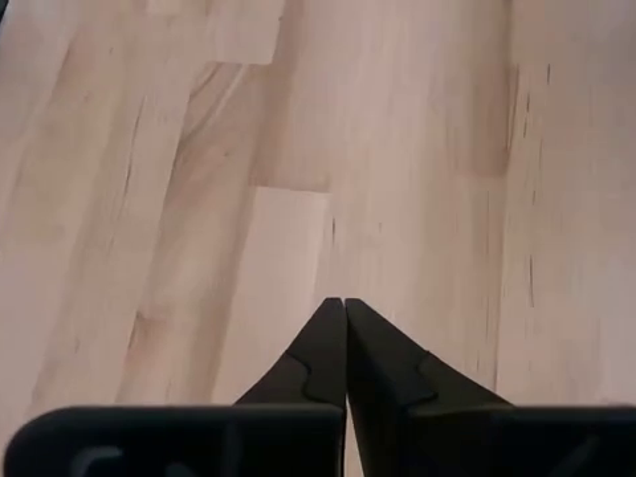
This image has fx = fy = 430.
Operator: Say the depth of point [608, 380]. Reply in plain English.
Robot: 8.0 in or so.
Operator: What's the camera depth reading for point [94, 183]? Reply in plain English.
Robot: Maybe 9.8 in.
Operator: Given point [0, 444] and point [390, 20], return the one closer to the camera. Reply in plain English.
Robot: Point [0, 444] is in front.
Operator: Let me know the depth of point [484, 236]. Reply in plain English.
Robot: The depth is 8.8 in.
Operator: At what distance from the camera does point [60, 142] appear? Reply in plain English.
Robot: 10.2 in, roughly.
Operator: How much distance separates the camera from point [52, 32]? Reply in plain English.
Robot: Approximately 11.1 in.
